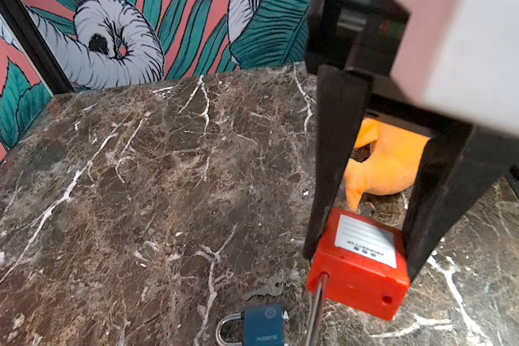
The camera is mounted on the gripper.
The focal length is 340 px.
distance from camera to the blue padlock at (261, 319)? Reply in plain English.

The distance between the lens and the blue padlock at (261, 319) is 11.9 in.

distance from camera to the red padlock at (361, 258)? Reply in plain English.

The distance between the lens and the red padlock at (361, 258) is 5.4 in.

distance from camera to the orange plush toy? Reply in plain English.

The distance between the lens and the orange plush toy is 14.1 in.

